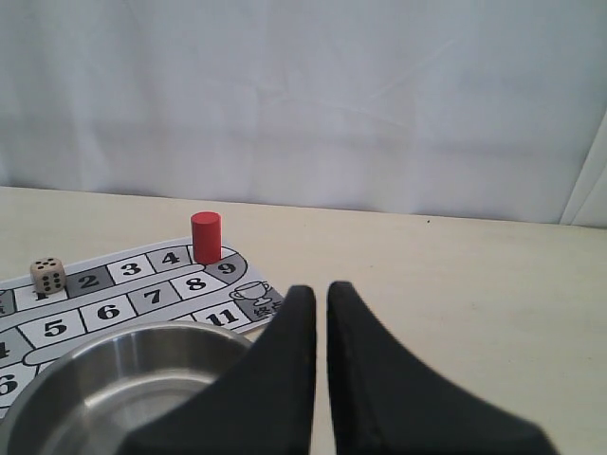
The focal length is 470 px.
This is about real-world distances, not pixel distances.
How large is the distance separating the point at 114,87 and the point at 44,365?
16.07 inches

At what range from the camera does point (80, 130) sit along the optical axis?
27.65 inches

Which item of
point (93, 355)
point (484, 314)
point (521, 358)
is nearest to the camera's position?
point (93, 355)

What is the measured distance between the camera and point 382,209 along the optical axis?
28.55 inches

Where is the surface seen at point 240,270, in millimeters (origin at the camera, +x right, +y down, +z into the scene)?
(-74, 72, 551)

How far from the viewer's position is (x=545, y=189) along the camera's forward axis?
694mm

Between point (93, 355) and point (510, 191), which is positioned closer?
point (93, 355)

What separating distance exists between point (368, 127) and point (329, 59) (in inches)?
4.32

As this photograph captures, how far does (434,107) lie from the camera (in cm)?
65.2

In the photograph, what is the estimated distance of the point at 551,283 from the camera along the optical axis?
0.560 metres

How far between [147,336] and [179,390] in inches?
2.00

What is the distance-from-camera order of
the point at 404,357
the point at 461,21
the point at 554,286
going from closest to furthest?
1. the point at 404,357
2. the point at 554,286
3. the point at 461,21

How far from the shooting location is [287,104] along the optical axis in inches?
26.09

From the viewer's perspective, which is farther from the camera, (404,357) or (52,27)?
(52,27)

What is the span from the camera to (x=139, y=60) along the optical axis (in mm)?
650

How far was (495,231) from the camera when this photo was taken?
681 millimetres

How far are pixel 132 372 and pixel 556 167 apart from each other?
0.615m

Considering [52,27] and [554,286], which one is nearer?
[554,286]

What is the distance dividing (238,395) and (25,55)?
2.433 feet

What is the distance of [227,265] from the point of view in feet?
1.839

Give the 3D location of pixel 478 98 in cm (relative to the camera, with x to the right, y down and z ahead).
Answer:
(24.0, -15.2, 64.3)

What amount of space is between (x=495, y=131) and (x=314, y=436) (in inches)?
19.30

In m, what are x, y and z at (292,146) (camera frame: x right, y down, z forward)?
(-0.015, -0.093, 0.690)
